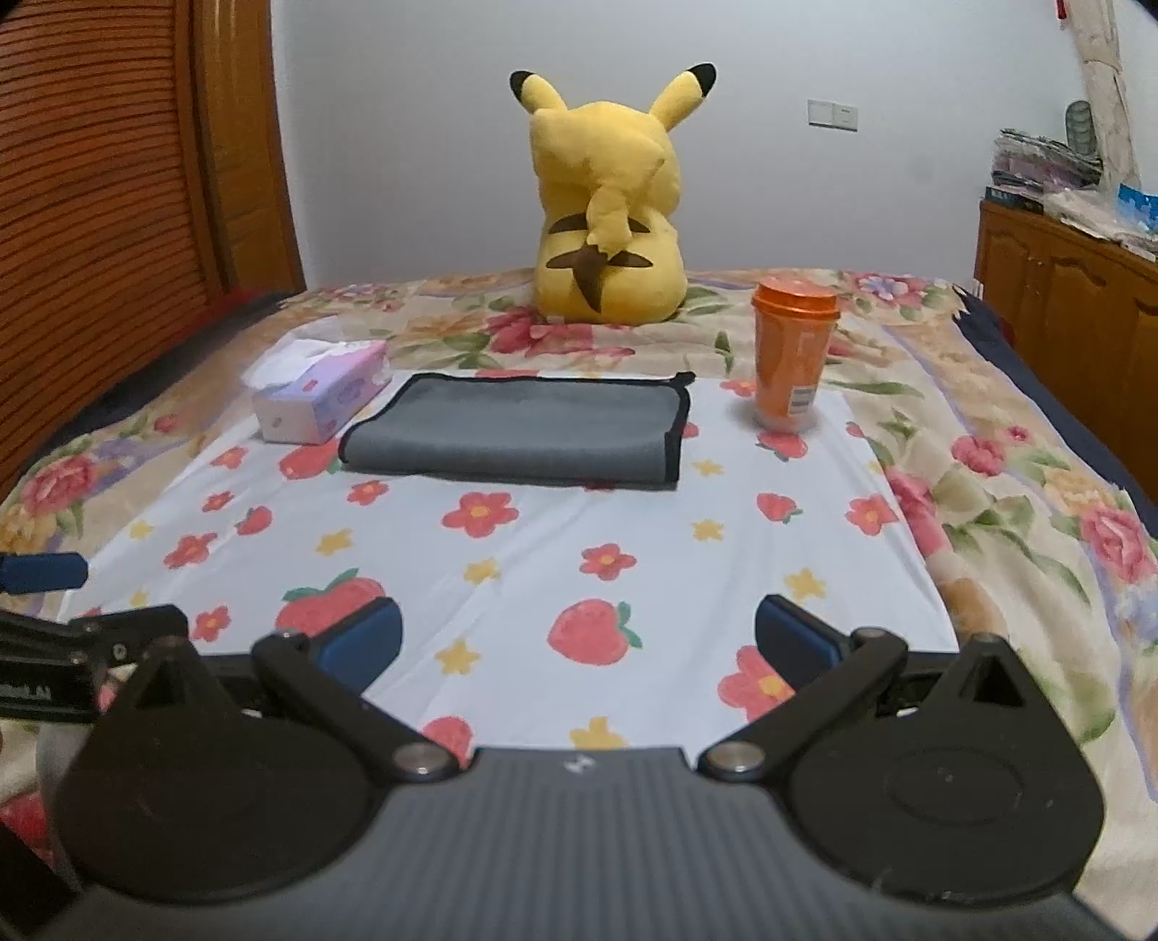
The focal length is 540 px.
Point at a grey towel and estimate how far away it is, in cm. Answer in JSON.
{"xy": [520, 429], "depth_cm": 47.7}
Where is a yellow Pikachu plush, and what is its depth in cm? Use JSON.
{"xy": [605, 161], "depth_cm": 64.7}
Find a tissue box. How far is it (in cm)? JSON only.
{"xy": [307, 410], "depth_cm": 48.1}
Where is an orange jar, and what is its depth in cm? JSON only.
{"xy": [797, 315], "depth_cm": 41.1}
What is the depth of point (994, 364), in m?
0.67
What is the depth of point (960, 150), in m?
1.23
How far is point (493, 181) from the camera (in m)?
1.61
